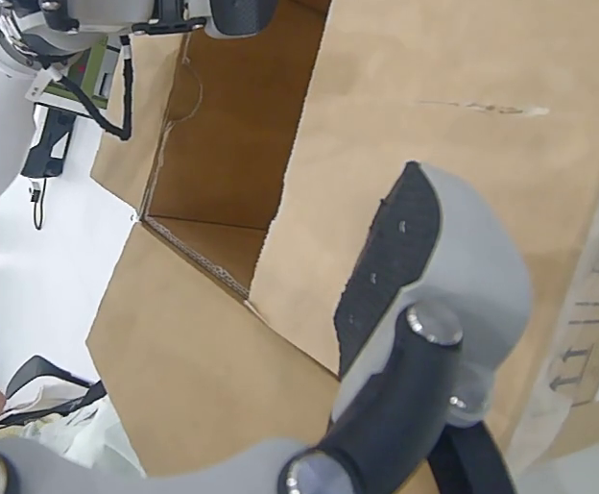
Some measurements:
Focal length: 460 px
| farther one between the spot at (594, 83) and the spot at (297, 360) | spot at (297, 360) |
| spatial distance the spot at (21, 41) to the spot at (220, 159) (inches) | 8 |
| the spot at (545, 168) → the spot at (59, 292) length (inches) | 121 |
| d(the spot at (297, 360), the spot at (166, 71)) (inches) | 11 |
